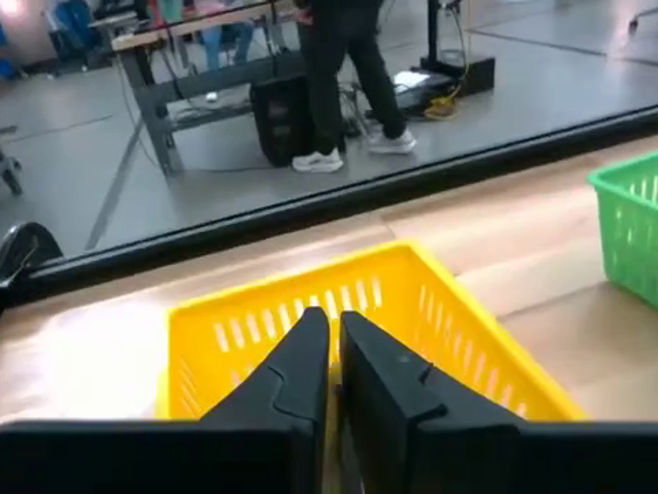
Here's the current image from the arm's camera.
<question>Camera distance of the spot at pixel column 310, row 279?</question>
<answer>19.5 centimeters.</answer>
<question>As seen in the photo, which lies farther from the camera: the spot at pixel column 47, row 306 or the spot at pixel column 130, row 428?</question>
<answer>The spot at pixel column 47, row 306.</answer>
<question>how far is the spot at pixel column 310, row 279 from the spot at pixel column 14, row 372 in real life</question>
<answer>21.0 centimeters.</answer>
<question>How far is the spot at pixel column 14, row 372 from me, looking through this camera?</question>
<answer>26.0 centimeters.</answer>
<question>Please tell me whether the spot at pixel column 654, row 380 or the spot at pixel column 125, row 310 is farther from the camera.</question>
<answer>The spot at pixel column 125, row 310.</answer>
<question>Quick one: depth of the spot at pixel column 100, row 276?</question>
<answer>32.7 centimeters.</answer>
<question>Find the distance between the spot at pixel column 100, row 276 and the spot at pixel column 47, row 306.</question>
<answer>4.3 centimeters.</answer>
